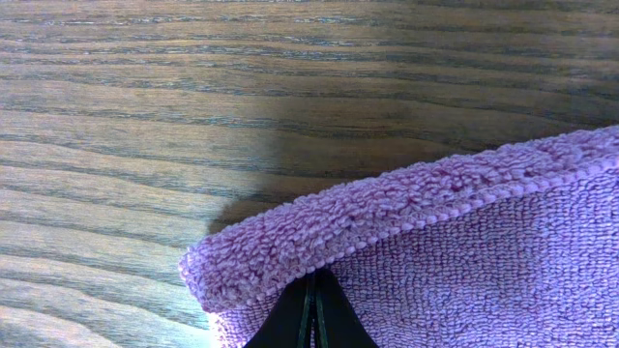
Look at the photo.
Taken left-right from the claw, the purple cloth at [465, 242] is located 4.3 cm to the right.
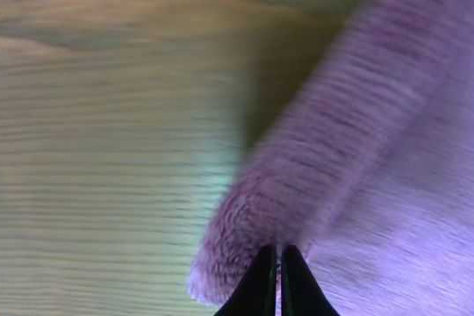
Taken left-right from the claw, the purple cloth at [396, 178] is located 4.0 cm to the right.
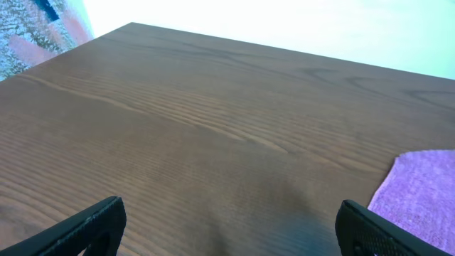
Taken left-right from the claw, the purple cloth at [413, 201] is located 21.3 cm to the right.
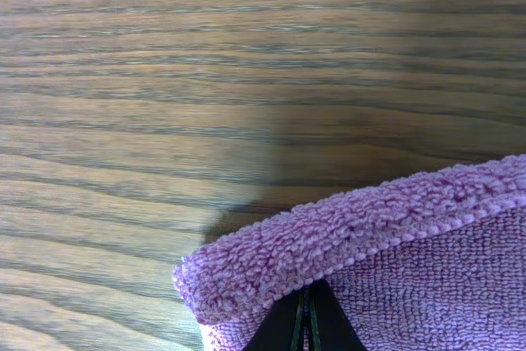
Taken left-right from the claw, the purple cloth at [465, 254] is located 4.3 cm to the right.
